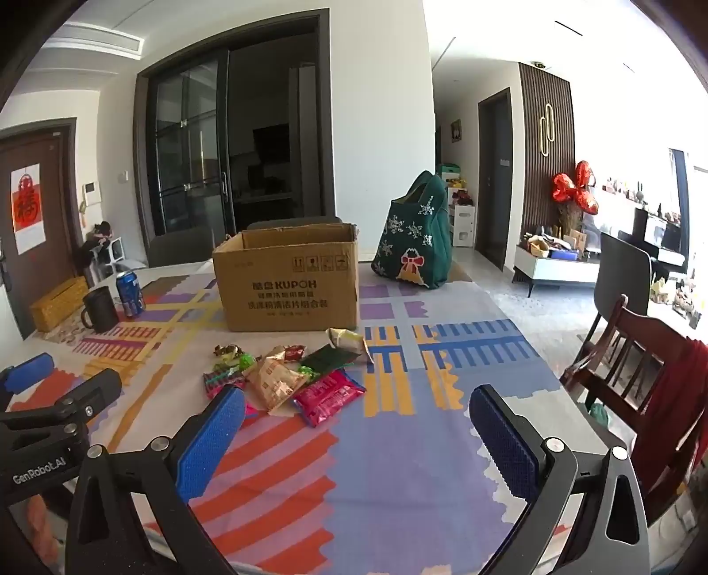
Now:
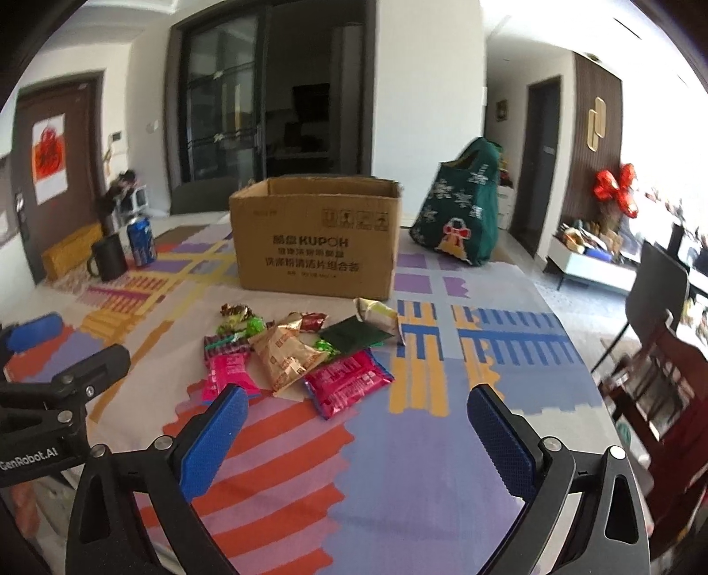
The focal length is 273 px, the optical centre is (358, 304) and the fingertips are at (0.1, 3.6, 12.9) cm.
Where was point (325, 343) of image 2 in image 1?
[306, 368]
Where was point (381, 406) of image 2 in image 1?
[358, 412]
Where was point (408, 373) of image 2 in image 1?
[377, 384]
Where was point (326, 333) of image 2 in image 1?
[306, 361]
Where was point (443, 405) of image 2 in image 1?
[410, 406]
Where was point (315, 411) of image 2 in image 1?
[304, 422]
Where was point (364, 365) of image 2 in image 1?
[340, 381]
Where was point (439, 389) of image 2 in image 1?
[405, 394]
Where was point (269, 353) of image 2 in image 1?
[261, 380]
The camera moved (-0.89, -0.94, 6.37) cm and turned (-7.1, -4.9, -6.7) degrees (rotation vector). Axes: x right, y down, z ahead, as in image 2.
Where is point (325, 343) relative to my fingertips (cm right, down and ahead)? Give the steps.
In image 1: (306, 368)
Lens distortion: too large to triangulate
Depth by eye ≈ 28.4 cm
Right of the camera = (x − centre x) × depth / focal length = (325 − 358) × 28.4 / 273 = -3.4 cm
Down from the camera = (y − centre y) × depth / focal length = (343 − 304) × 28.4 / 273 = 4.1 cm
From the fingertips = (right, down, depth) − fingertips = (-3.4, 4.1, 28.4) − (0.1, 3.6, 12.9) = (-3.5, 0.5, 15.5) cm
Would the fingertips close on that exact spot? no
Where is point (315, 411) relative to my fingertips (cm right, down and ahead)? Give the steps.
In image 1: (304, 422)
Lens distortion: too large to triangulate
Depth by eye ≈ 23.9 cm
Right of the camera ≈ -4.0 cm
Down from the camera ≈ 10.0 cm
From the fingertips = (right, down, depth) − fingertips = (-4.0, 10.0, 23.9) − (0.1, 3.6, 12.9) = (-4.1, 6.4, 11.0) cm
Would the fingertips close on that exact spot? no
